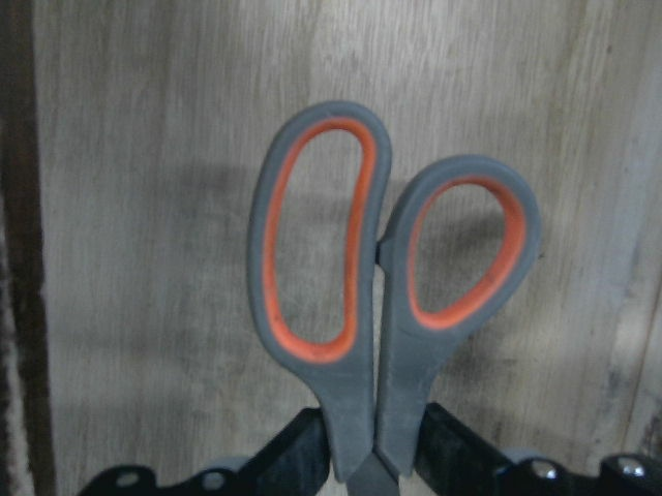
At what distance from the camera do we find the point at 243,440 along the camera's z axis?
0.20 meters

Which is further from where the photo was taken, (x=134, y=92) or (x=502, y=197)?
(x=134, y=92)

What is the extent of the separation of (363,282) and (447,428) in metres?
0.05

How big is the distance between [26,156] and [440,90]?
127mm

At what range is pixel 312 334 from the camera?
0.19 m

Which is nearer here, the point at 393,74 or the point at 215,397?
the point at 393,74

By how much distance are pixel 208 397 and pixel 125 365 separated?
36 mm

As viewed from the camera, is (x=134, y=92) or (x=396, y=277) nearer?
(x=396, y=277)

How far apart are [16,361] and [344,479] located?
0.09 metres

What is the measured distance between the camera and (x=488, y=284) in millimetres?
135

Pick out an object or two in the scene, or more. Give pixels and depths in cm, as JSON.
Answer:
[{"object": "scissors", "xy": [353, 404], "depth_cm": 13.7}]

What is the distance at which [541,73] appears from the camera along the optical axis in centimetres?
16.5

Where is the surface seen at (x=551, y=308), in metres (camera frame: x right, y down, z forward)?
(0.082, 0.022, 0.178)

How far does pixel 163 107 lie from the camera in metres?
0.18

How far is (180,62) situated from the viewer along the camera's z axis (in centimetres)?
17.2

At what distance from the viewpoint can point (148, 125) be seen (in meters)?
0.18

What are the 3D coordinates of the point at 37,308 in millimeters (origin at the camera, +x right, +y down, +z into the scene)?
(-68, 14, 111)

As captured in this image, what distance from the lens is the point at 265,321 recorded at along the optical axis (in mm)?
131
